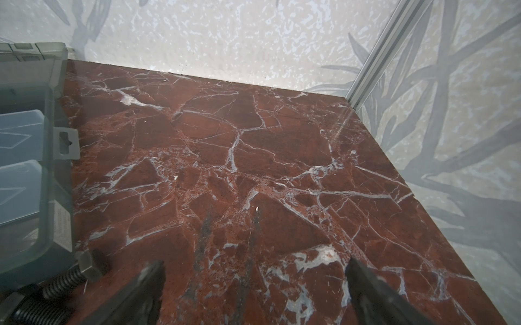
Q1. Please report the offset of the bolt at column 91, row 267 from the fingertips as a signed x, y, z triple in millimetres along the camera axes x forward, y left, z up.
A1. 41, 119, -22

